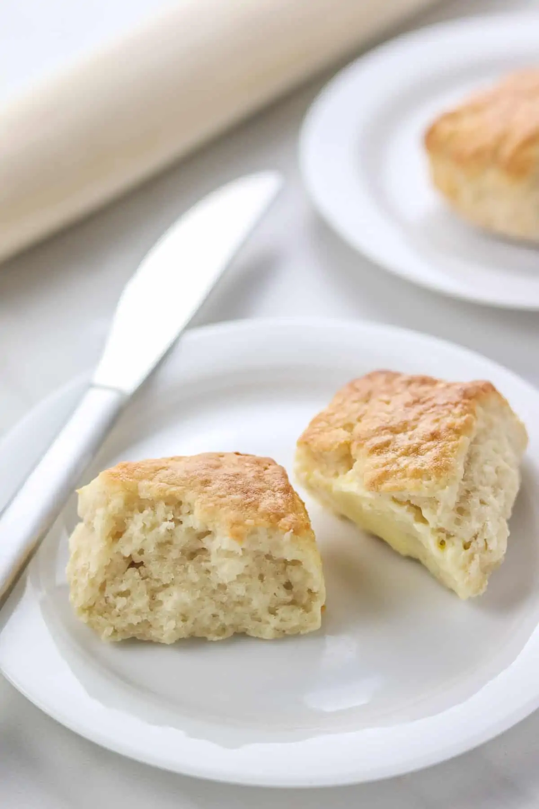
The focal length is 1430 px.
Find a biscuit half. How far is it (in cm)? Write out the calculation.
Position in the image: (196, 550)
Endpoints: (69, 548), (319, 555)
Apparent size = √((319 - 69)² + (555 - 548)²) = 250 px
Real size ≈ 5.7 cm
Distance = focal length · real size / apparent size = 1430 · 5.7 / 250 = 32.6 cm
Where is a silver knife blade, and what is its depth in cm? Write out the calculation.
Position in the image: (180, 278)
Endpoints: (99, 385), (262, 171)
Apparent size = √((262 - 99)² + (385 - 171)²) = 269 px
Real size ≈ 7.9 cm
Distance = focal length · real size / apparent size = 1430 · 7.9 / 269 = 42.0 cm
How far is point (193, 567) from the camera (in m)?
0.328
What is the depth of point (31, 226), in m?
0.456
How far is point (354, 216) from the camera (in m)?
0.447
